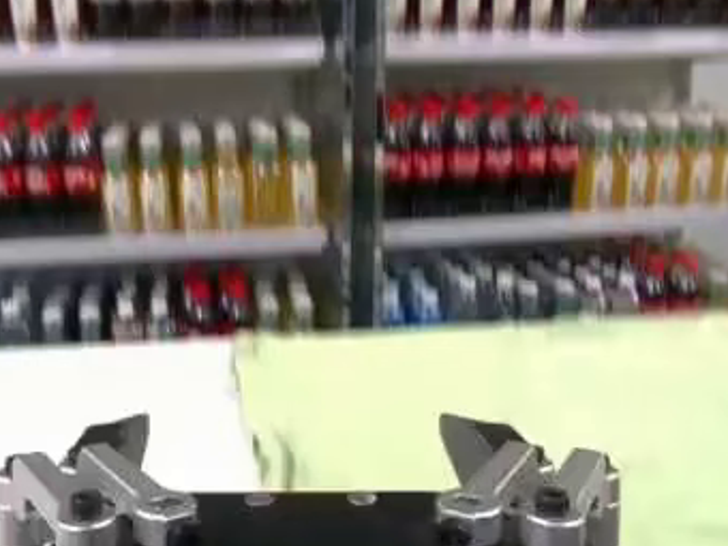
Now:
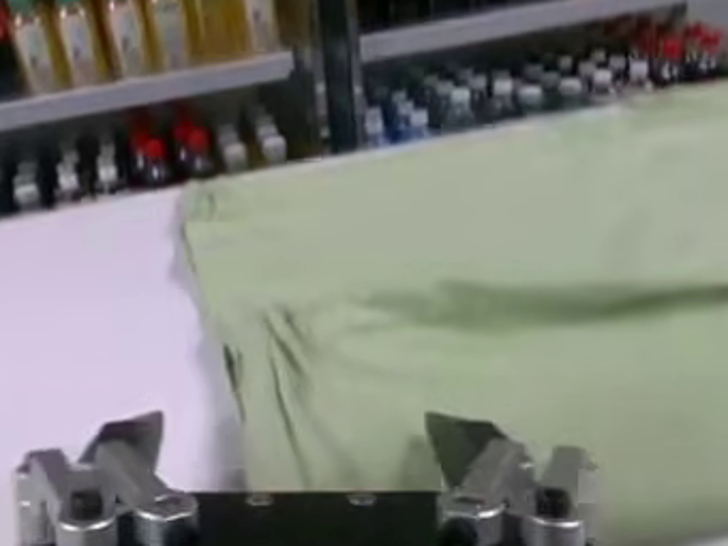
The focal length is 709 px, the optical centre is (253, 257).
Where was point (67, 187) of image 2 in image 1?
[124, 314]
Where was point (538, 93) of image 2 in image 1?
[535, 289]
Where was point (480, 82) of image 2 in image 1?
[487, 272]
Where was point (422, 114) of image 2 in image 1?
[433, 293]
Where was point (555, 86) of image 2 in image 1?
[551, 285]
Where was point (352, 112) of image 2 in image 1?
[371, 284]
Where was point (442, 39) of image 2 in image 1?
[454, 236]
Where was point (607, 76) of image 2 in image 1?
[597, 283]
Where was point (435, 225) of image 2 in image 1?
[386, 390]
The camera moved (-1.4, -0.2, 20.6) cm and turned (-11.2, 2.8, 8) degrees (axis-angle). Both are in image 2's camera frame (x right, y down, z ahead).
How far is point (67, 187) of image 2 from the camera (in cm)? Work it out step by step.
Same point in image 1: (124, 314)
Lens distortion: small
With the camera's turn undone = (124, 314) rotated by (11.2, -2.8, -8) degrees = (87, 195)
Disparity in x = 87 − 67 = 20 px
Pixels from centre = 87 − 253 = -166 px
Depth = (focal length × move right − pixels from centre × move ahead) / disparity = (709 × (-1.4) − (-166) × 20.6) / 20 = (-992.6 − (-3419.6)) / 20 = 2427 / 20 = 121.3 cm
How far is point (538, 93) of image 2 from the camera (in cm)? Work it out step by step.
Same point in image 1: (535, 289)
Lens distortion: small
With the camera's turn undone = (535, 289) rotated by (11.2, -2.8, -8) degrees = (492, 113)
Disparity in x = 492 − 538 = -46 px
Pixels from centre = 492 − 253 = 239 px
Depth = (focal length × move right − pixels from centre × move ahead) / disparity = (709 × (-1.4) − 239 × 20.6) / (-46) = (-992.6 − 4923.4) / (-46) = -5916 / (-46) = 128.6 cm
